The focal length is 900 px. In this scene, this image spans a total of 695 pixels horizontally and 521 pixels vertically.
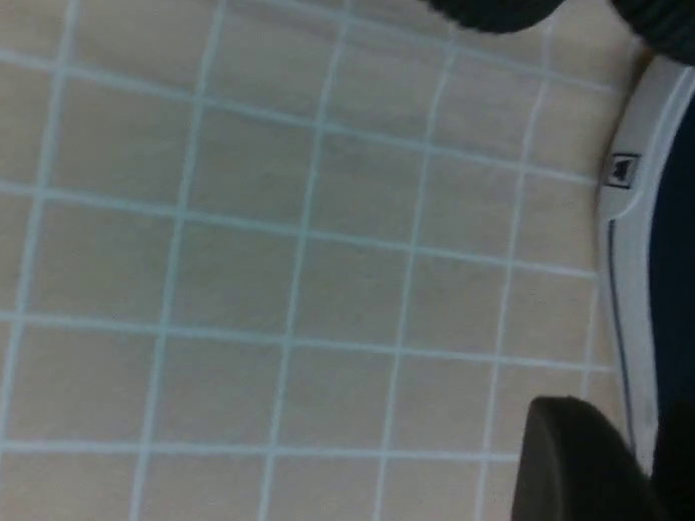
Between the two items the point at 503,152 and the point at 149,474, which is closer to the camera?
the point at 149,474

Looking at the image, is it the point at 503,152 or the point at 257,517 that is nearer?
the point at 257,517

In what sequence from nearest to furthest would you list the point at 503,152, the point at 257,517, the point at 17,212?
the point at 17,212, the point at 257,517, the point at 503,152

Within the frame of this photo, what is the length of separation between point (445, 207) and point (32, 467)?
0.186 m

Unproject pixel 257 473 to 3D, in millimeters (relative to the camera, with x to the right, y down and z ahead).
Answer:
(-33, 78, 332)

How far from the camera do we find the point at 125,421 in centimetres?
30.9

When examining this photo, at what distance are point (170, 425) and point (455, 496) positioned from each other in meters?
0.126

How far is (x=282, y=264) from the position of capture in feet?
1.102

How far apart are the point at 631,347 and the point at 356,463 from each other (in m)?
0.125

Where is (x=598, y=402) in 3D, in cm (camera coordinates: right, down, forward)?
(10.9, 6.2, 41.0)

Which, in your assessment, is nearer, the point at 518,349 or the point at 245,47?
the point at 245,47

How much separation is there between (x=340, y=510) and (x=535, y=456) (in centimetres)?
24.4

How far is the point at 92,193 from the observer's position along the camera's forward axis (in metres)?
0.302

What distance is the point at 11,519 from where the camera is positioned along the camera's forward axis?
0.292 m

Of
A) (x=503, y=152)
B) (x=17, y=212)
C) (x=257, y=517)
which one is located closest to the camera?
(x=17, y=212)

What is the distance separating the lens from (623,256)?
1.255 feet

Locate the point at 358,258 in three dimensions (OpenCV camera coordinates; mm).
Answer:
(4, -1, 351)

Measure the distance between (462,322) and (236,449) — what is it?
0.108 meters

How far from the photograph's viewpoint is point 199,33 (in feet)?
1.045

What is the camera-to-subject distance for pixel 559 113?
0.398 meters

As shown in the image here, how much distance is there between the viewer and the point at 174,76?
315 millimetres

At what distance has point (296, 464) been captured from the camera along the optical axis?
339 millimetres

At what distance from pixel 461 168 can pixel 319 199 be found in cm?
6.7
